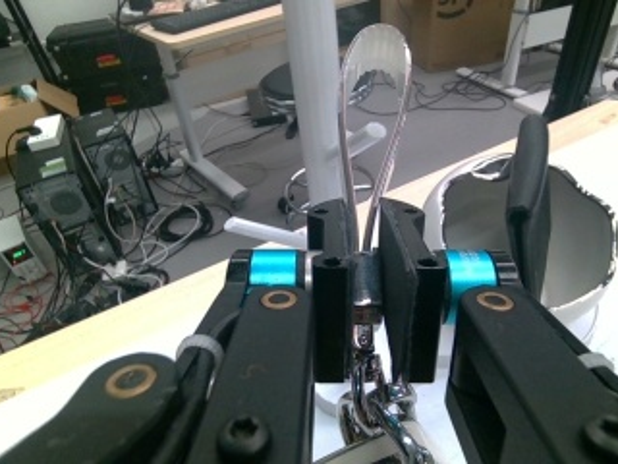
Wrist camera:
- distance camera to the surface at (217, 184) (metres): 1.66
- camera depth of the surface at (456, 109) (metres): 2.06
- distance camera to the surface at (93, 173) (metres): 1.43
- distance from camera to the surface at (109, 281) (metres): 1.34
